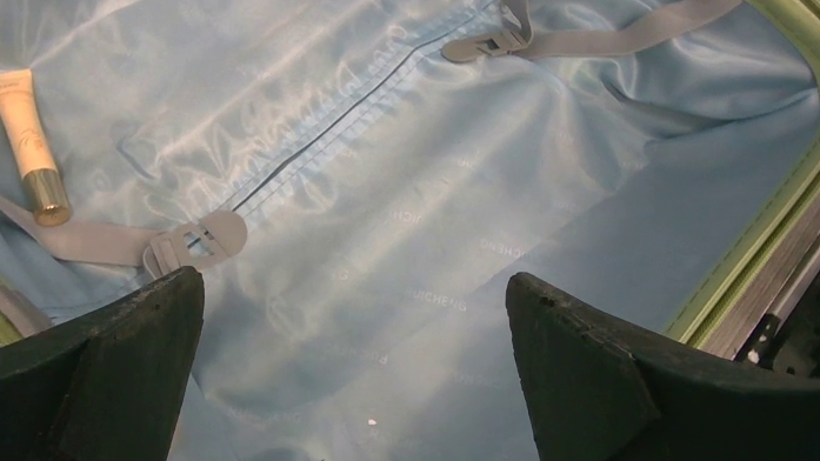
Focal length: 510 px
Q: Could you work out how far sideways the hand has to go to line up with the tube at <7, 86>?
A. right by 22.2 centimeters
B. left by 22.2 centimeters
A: B.
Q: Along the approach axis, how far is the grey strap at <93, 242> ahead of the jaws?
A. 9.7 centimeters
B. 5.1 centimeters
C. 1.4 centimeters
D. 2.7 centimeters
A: A.
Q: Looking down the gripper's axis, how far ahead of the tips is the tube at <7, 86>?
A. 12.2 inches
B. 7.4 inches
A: B.
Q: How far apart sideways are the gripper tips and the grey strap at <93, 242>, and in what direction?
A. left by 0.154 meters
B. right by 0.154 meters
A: A.
